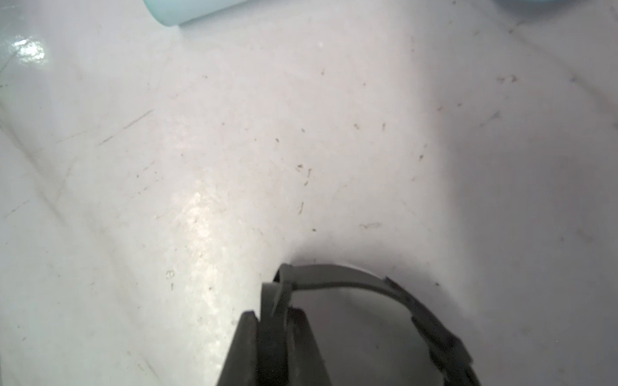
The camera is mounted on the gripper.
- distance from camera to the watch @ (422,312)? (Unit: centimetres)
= 11.6
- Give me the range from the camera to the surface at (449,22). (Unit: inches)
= 4.4
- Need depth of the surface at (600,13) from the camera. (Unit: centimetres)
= 11.2
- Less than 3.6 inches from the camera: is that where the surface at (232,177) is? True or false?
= False.
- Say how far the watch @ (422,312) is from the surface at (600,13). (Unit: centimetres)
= 11.6
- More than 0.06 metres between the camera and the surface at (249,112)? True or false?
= True.
